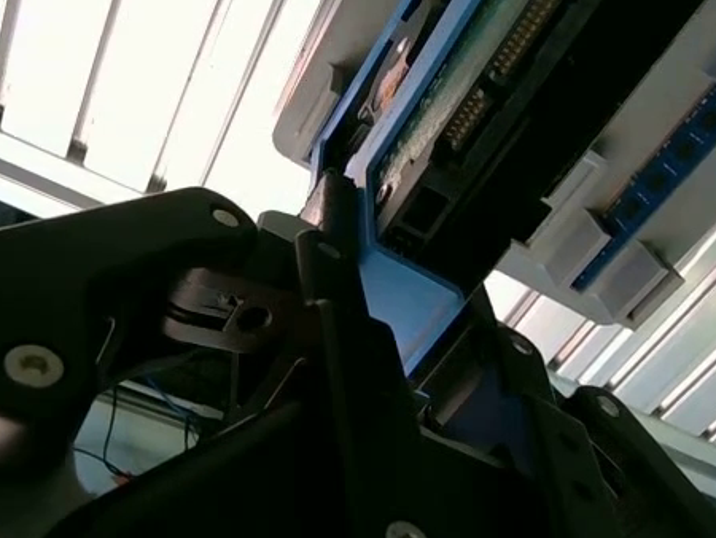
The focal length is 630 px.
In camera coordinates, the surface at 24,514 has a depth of 65 millimeters.
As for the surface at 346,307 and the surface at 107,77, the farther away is the surface at 107,77.
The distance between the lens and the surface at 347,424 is 78 millimeters.
